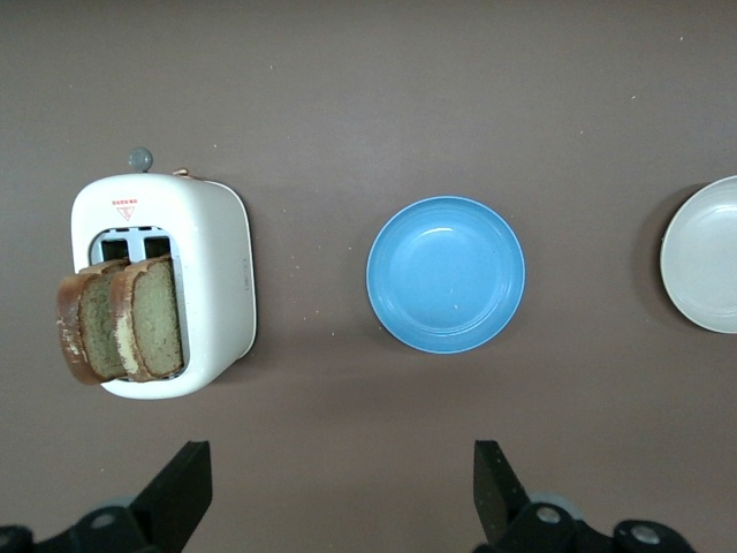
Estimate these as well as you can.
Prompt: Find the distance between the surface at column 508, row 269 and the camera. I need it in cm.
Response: Around 56.5 centimetres.

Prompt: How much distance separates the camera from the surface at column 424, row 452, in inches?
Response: Around 24.1 inches.

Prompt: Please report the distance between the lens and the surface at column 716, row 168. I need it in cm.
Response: Around 55.9 centimetres.

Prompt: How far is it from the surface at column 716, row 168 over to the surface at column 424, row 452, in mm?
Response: Around 527 millimetres.

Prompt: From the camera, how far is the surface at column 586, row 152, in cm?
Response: Around 56.0 centimetres.

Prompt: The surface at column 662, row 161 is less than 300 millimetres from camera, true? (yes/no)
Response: No.

